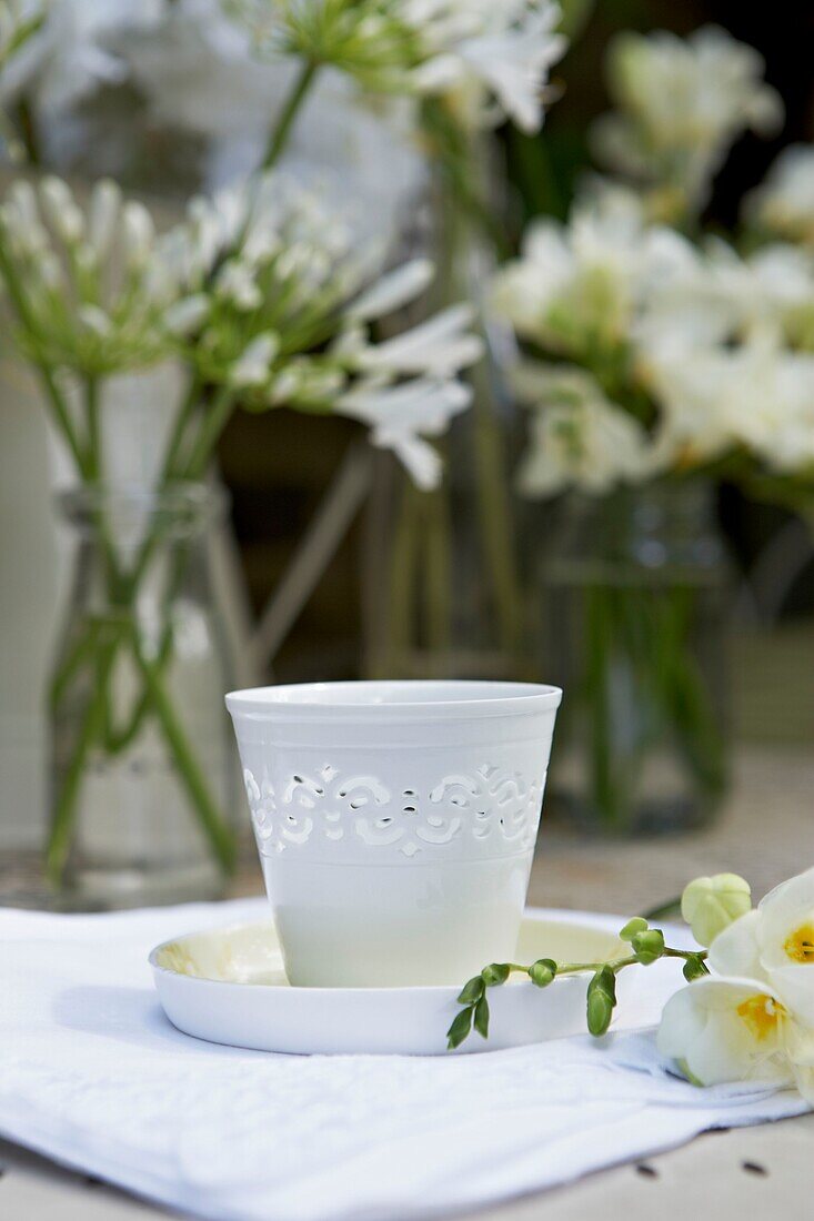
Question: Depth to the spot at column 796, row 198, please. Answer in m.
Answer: 1.078 m

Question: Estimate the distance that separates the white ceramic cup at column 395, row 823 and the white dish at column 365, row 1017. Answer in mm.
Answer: 46 mm

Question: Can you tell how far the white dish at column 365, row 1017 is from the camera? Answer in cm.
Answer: 52.2 cm

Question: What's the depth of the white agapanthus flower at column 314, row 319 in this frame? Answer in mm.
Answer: 792 mm

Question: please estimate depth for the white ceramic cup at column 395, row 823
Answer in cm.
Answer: 53.3 cm

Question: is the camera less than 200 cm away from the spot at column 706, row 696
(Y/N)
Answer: Y

